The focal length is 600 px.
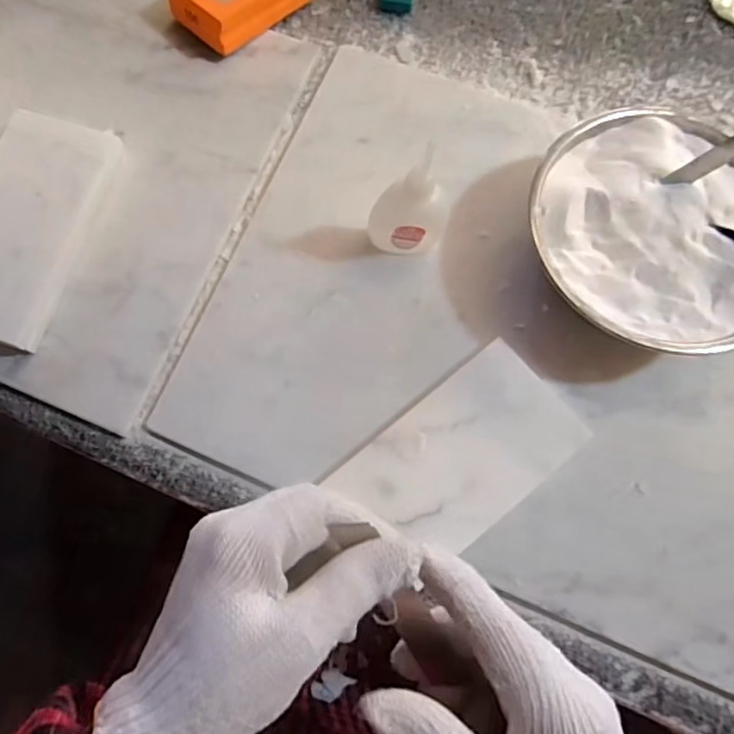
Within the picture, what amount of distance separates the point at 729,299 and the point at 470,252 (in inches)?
5.56

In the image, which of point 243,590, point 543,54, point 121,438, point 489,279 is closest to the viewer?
point 243,590

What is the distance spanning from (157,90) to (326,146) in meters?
0.130

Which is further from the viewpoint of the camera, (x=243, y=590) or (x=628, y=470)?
(x=628, y=470)

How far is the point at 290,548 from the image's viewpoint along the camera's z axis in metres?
0.247

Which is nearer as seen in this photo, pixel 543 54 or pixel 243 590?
pixel 243 590

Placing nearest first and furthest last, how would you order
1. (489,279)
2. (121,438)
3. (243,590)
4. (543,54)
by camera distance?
(243,590), (121,438), (489,279), (543,54)

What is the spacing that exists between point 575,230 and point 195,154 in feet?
0.809

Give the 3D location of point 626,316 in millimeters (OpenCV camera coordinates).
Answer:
(138, -28, 340)

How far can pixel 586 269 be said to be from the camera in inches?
13.51

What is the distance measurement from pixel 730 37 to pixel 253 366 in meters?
0.430

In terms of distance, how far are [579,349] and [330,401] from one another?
15.6 cm

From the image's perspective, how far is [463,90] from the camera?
42.2cm

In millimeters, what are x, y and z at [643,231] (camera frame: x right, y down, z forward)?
(152, -77, 352)

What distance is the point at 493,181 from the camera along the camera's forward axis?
406mm

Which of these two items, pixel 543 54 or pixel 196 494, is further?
pixel 543 54

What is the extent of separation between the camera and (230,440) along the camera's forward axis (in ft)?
1.140

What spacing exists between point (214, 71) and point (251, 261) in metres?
0.153

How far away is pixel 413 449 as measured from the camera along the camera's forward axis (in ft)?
1.125

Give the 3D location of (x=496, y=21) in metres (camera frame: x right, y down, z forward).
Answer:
(0.096, -0.261, 0.454)

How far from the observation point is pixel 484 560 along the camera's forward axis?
1.104ft

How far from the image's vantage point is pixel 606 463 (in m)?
0.363

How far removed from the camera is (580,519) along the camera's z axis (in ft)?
1.161
